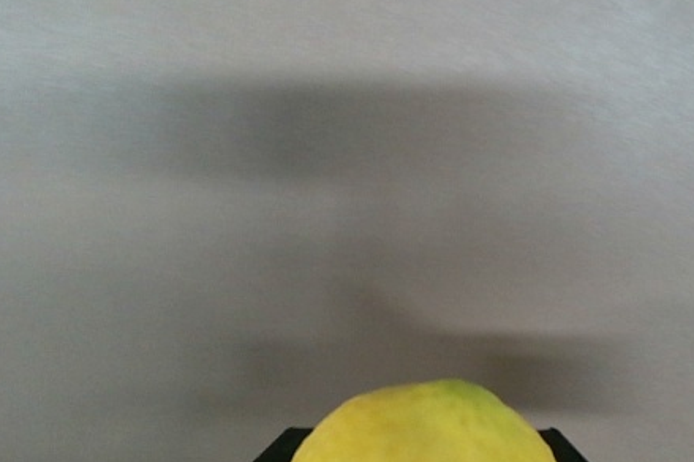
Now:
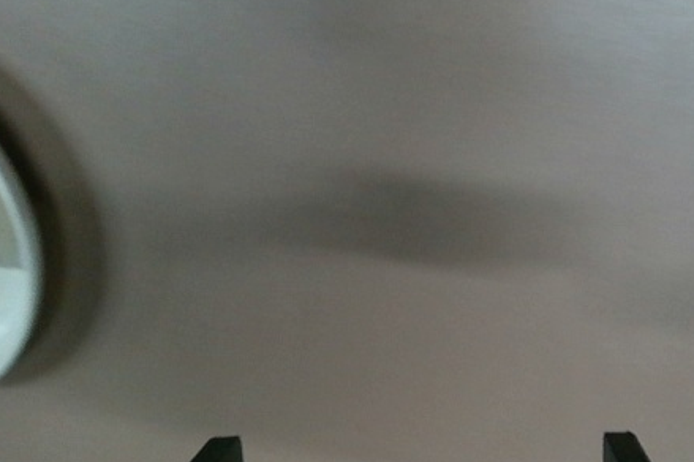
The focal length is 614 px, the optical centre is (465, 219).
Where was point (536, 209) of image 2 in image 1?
[193, 133]
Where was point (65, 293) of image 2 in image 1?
out of view
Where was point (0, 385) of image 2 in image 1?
out of view
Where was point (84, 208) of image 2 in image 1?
out of view
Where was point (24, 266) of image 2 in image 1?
out of view
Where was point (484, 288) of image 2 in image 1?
[151, 258]
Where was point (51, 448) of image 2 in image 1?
out of view
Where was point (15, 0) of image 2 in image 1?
out of view
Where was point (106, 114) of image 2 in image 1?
out of view
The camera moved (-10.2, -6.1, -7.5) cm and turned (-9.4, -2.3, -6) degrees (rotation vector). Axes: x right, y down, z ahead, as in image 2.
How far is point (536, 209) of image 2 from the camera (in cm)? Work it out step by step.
Match in image 1: (193, 133)
Lens distortion: small
Corrected for the turn = (193, 133) rotated by (9.4, 2.3, 6) degrees = (228, 2)
Disparity in x = 228 - 536 = -308 px
Pixels from centre = 228 - 465 = -237 px
Depth = (focal length * move right - pixels from centre * move ahead) / disparity = (614 * (-10.2) - (-237) * (-7.5)) / (-308) = (-6262.8 - 1777.5) / (-308) = -8040.3 / (-308) = 26.1 cm
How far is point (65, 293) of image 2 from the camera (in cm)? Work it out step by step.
Match in image 1: out of view, so can't triangulate
Estimated depth ~ 30.5 cm
